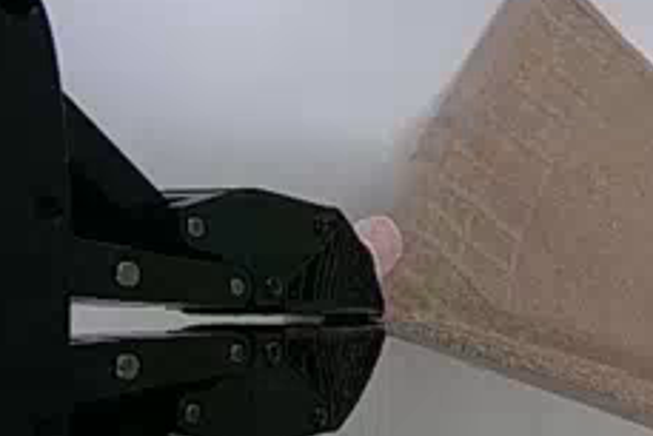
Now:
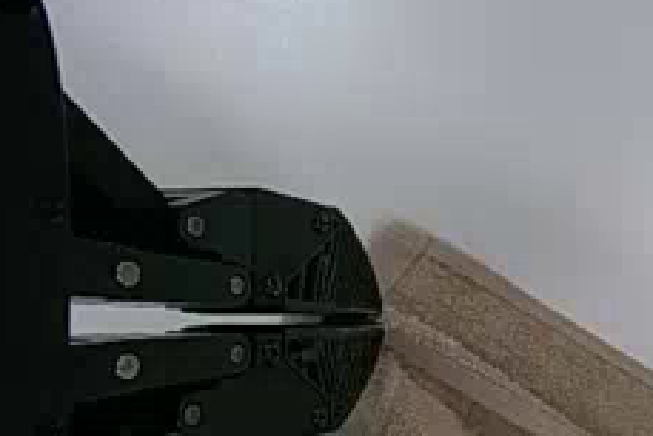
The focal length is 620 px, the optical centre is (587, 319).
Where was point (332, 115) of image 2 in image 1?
out of view
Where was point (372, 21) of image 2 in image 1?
out of view
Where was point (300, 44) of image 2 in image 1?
out of view
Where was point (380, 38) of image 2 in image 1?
out of view
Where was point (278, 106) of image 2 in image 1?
out of view
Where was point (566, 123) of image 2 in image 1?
out of view
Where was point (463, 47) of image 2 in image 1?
out of view
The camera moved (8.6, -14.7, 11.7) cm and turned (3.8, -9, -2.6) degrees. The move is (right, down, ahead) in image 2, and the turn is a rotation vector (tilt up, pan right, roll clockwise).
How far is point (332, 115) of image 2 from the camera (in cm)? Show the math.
Match in image 1: out of view, so can't triangulate
Estimated depth ≈ 25.9 cm
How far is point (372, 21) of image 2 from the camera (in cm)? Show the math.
Match in image 1: out of view, so can't triangulate
Estimated depth ≈ 27.5 cm
